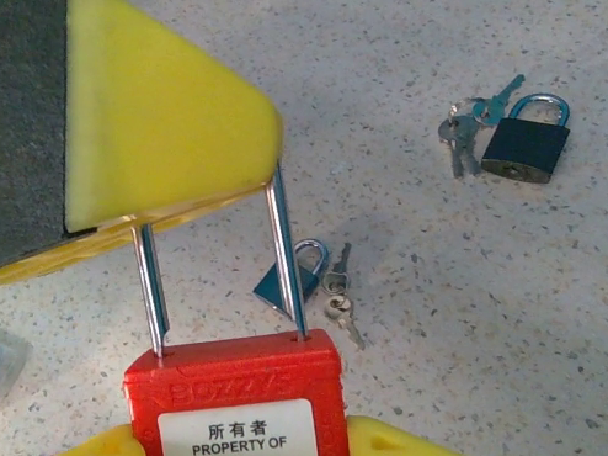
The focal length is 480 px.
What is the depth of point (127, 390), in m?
0.08
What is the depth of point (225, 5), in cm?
38.7
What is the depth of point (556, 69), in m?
0.26
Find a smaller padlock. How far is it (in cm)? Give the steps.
Pixel: (522, 153)
Endpoints: (498, 123), (562, 150)
Apparent span = sqrt((562 - 498)^2 + (150 - 123)^2) = 69 px
Physical span ≈ 3.2 cm
Depth = focal length * physical span / apparent span = 480 * 3.2 / 69 = 22.3 cm
